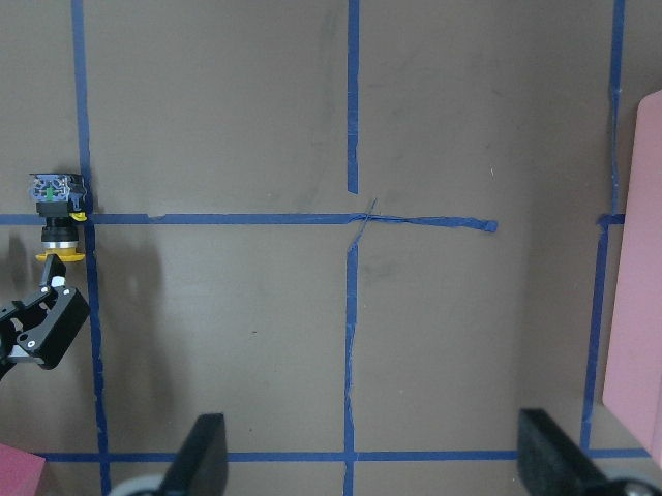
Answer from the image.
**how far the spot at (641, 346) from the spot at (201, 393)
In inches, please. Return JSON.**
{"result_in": 16}

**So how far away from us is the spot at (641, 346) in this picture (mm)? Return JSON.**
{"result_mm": 407}

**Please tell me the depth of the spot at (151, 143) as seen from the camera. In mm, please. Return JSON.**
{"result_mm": 429}

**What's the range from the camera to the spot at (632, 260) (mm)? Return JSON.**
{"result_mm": 428}

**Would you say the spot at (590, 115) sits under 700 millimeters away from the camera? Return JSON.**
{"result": true}

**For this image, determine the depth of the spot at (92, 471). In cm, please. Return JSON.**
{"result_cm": 47}

